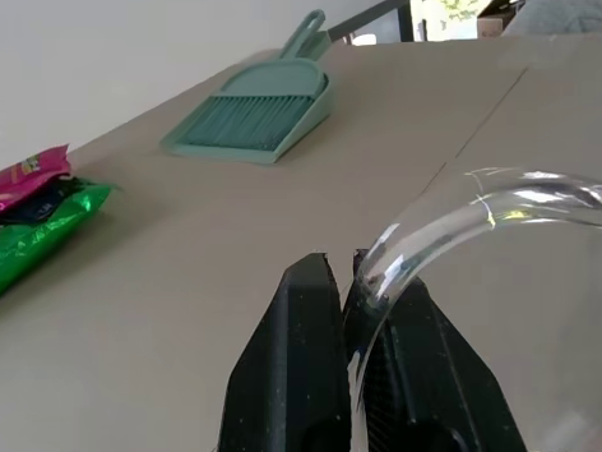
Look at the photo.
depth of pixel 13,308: 30.4 centimeters
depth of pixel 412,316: 7.2 centimeters
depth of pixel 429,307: 7.3 centimeters
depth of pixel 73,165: 51.2 centimeters
